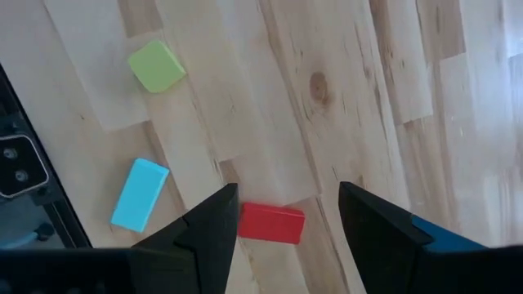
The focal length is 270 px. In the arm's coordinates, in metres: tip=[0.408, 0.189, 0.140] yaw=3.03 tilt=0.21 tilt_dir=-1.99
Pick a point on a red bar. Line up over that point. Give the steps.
Red bar: at (271, 224)
Where the gripper would land: (268, 143)
Gap right in the picture ≈ 0.003 m
Gap up in the picture ≈ -0.076 m
Picture right, in the arm's axes = (cos(yaw), sin(yaw)) = (cos(3.03), sin(3.03)) = (-0.994, 0.111)
Picture up, in the arm's axes = (-sin(yaw), cos(yaw)) = (-0.111, -0.994)
Move = gap right × picture right + gap up × picture up = 0.003 × (-0.994, 0.111) + (-0.076) × (-0.111, -0.994) = (0.005, 0.076) m
New position = tip + move = (0.408, 0.189) + (0.005, 0.076) = (0.413, 0.265) m
Length of the move = √(0.005² + 0.076²) = 0.076 m
Lined up before moving (within 0.02 m)? 0.076 ≥ 0.02, so no
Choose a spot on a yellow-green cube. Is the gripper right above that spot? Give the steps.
Yellow-green cube: at (157, 66)
Where the gripper would land: (268, 143)
Gap right in the picture ≈ -0.087 m
Gap up in the picture ≈ 0.065 m
Picture right, in the arm's axes = (cos(yaw), sin(yaw)) = (cos(3.03), sin(3.03)) = (-0.994, 0.111)
Picture up, in the arm's axes = (-sin(yaw), cos(yaw)) = (-0.111, -0.994)
Move = gap right × picture right + gap up × picture up = -0.087 × (-0.994, 0.111) + 0.065 × (-0.111, -0.994) = (0.079, -0.074) m
New position = tip + move = (0.408, 0.189) + (0.079, -0.074) = (0.487, 0.115) m
Length of the move = √(0.079² + (-0.074)²) = 0.108 m
Lined up (within 0.02 m)? 0.108 ≥ 0.02, so no
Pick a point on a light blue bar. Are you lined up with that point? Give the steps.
Light blue bar: at (140, 194)
Where the gripper would land: (268, 143)
Gap right in the picture ≈ -0.114 m
Gap up in the picture ≈ -0.043 m
Picture right, in the arm's axes = (cos(yaw), sin(yaw)) = (cos(3.03), sin(3.03)) = (-0.994, 0.111)
Picture up, in the arm's axes = (-sin(yaw), cos(yaw)) = (-0.111, -0.994)
Move = gap right × picture right + gap up × picture up = -0.114 × (-0.994, 0.111) + (-0.043) × (-0.111, -0.994) = (0.118, 0.030) m
New position = tip + move = (0.408, 0.189) + (0.118, 0.030) = (0.526, 0.219) m
Length of the move = √(0.118² + 0.030²) = 0.122 m
Lined up (within 0.02 m)? 0.122 ≥ 0.02, so no
